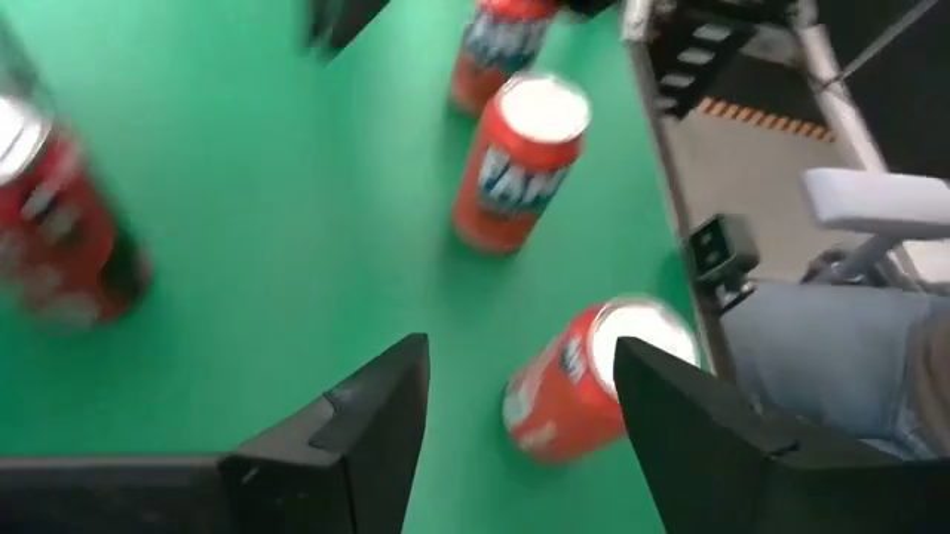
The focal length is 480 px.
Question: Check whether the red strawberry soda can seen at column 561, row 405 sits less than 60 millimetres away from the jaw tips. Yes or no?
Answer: No

